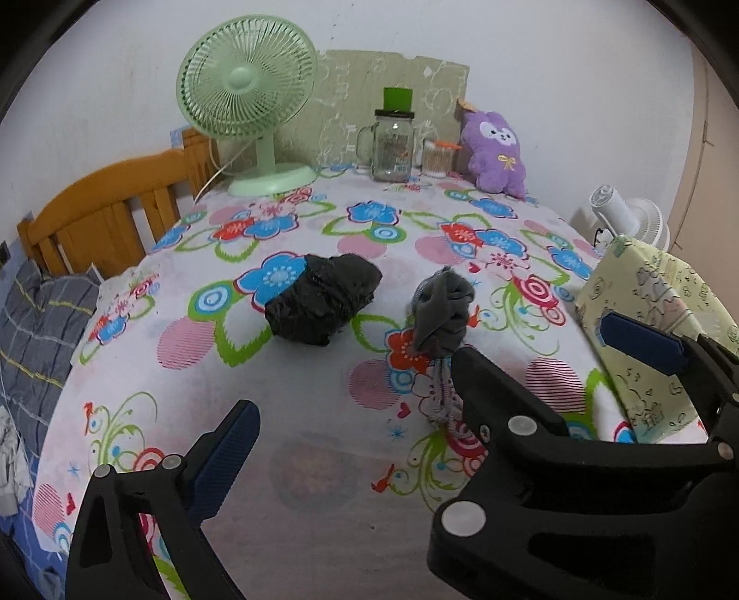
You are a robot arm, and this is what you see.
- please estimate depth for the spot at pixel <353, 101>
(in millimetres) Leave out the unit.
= 464
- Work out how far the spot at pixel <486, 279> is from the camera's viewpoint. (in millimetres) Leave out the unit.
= 266
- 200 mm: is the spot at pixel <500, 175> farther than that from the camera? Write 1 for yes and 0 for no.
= 1
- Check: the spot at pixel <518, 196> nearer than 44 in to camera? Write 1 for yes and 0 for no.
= 1
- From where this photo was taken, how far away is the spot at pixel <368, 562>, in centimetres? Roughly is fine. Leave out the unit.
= 10
